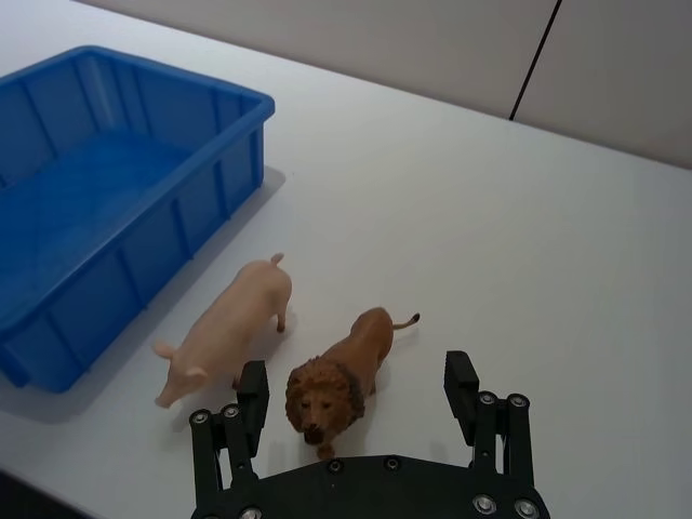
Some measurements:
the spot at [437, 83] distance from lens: 0.503 m
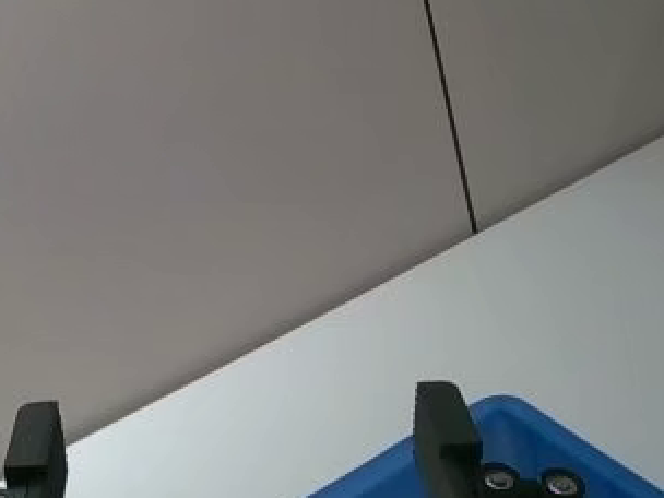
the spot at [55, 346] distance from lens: 0.563 m
